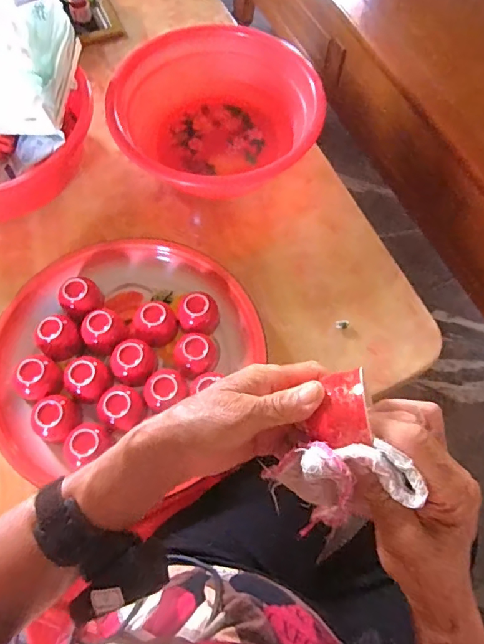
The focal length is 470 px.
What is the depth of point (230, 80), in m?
0.66
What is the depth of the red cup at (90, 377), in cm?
56.1
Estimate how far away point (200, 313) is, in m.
0.59
